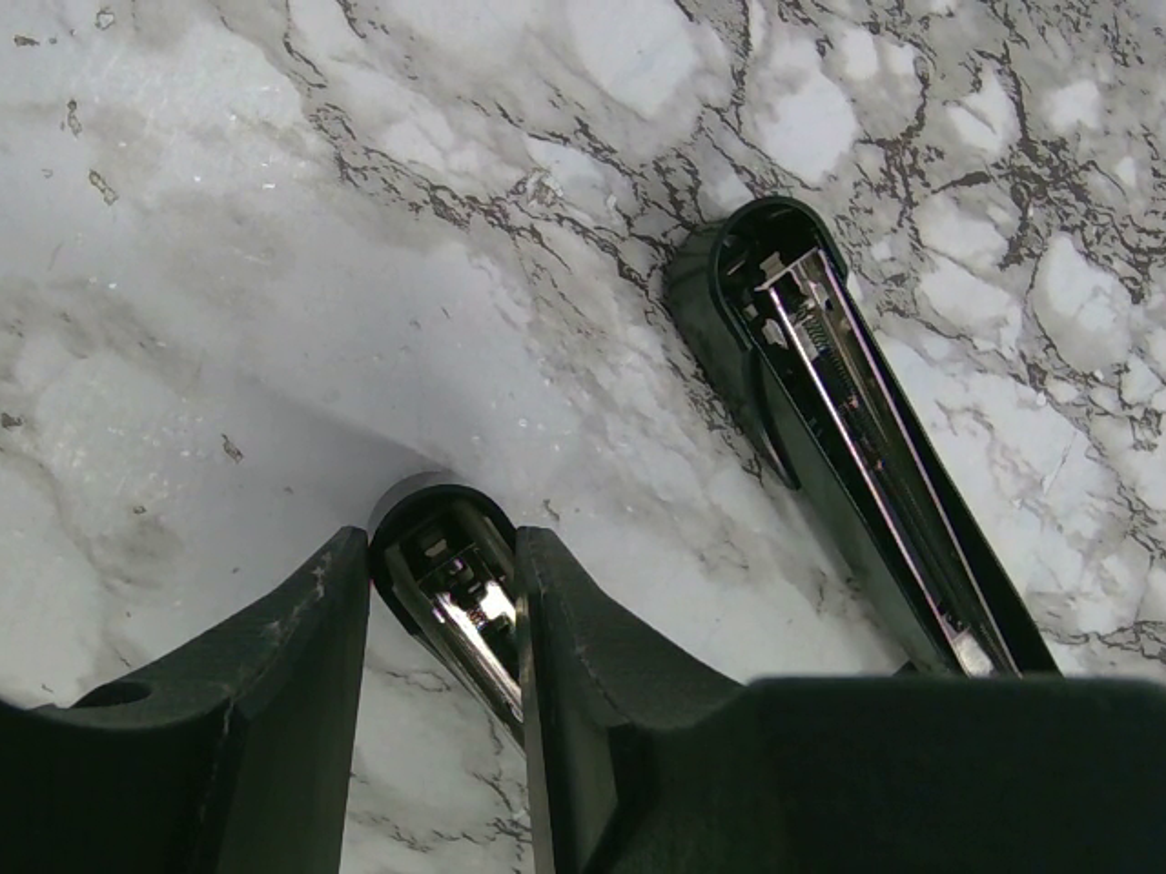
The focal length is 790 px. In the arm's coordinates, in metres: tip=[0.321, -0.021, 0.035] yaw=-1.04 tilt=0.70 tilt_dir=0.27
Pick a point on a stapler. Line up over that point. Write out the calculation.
Stapler: at (450, 576)
Where the gripper would land: (442, 537)
Error right in the image ~ 0.001 m
Error up in the image ~ -0.008 m
Image right, in the arm's axes = (cos(yaw), sin(yaw)) = (cos(-1.04), sin(-1.04)) = (0.506, -0.862)
Image up, in the arm's axes = (-sin(yaw), cos(yaw)) = (0.862, 0.506)
Move = error right * image right + error up * image up = 0.001 * (0.506, -0.862) + (-0.008) * (0.862, 0.506) = (-0.006, -0.005) m
Target = tip + move = (0.321, -0.021) + (-0.006, -0.005) = (0.315, -0.026) m
Distance to move = sqrt((-0.006)**2 + (-0.005)**2) = 0.008 m
Lined up to begin with (within 0.02 m)? 0.008 < 0.02, so yes
